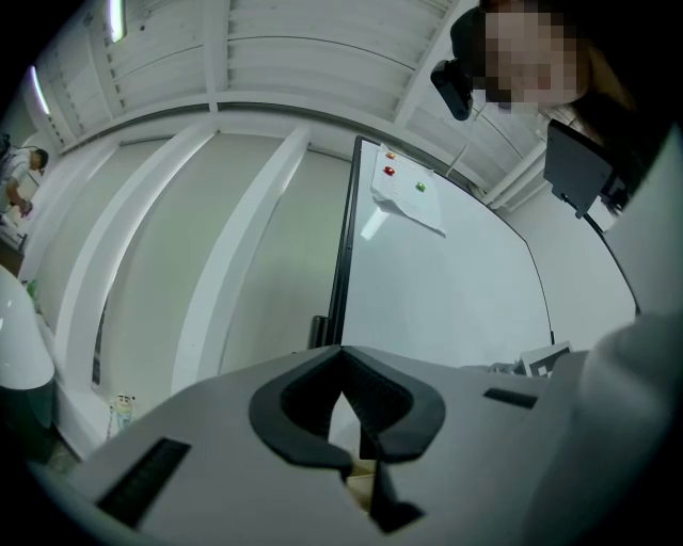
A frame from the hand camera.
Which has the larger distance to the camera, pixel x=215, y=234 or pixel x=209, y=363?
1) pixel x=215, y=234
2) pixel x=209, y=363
1
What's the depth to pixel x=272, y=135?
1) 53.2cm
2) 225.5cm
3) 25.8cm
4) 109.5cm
4
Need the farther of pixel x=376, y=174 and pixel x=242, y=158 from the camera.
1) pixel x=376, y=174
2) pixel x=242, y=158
2
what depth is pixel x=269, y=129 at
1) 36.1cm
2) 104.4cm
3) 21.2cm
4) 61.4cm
2
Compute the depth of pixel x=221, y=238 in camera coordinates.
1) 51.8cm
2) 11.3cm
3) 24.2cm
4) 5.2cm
1
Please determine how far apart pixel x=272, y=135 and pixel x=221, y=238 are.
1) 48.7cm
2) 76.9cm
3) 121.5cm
3
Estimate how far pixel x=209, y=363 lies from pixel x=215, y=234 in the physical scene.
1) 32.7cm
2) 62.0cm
2
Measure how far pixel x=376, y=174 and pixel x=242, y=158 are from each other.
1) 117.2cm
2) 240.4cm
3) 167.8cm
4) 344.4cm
1
